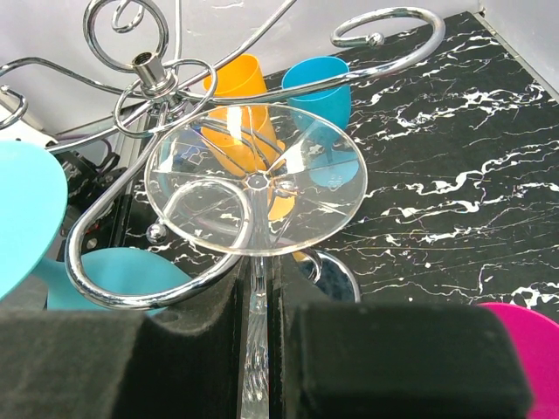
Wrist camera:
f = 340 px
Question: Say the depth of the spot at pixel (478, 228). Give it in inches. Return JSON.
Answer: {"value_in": 16.5}

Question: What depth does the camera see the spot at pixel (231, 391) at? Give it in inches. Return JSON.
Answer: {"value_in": 2.8}

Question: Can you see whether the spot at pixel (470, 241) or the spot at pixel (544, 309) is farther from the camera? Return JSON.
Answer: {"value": "spot at pixel (470, 241)"}

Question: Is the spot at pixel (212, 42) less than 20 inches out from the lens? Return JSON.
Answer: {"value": false}

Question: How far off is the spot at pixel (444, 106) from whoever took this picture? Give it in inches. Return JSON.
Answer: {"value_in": 21.5}

